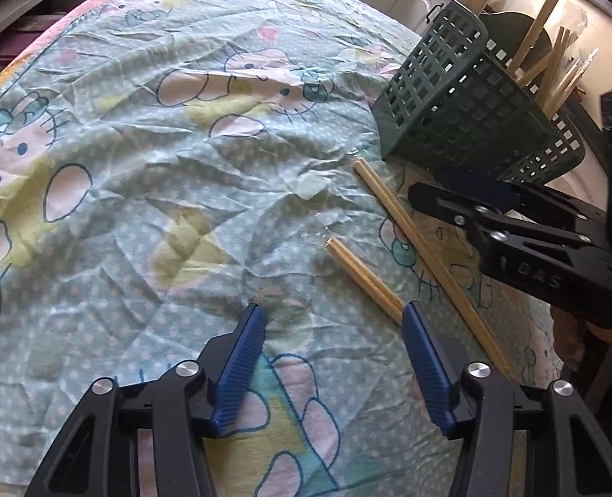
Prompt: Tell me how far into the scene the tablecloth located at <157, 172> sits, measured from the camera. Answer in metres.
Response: 0.125

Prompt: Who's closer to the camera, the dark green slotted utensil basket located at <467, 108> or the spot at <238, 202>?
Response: spot at <238, 202>

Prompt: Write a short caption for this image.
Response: Grippers reach toward wooden chopsticks on a cartoon-print tablecloth.

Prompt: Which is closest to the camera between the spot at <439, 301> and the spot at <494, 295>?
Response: spot at <439, 301>

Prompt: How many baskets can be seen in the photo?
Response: There is one basket in the photo.

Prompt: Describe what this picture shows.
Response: A black gripper with blue finger pads is held over a wrinkled, cartoon-patterned tablecloth where wooden chopsticks lie near a dark green basket, with another black gripper arm coming in from the right.

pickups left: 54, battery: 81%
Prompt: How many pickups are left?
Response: There are 54 pickups left.

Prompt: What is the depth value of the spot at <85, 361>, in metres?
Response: 0.081

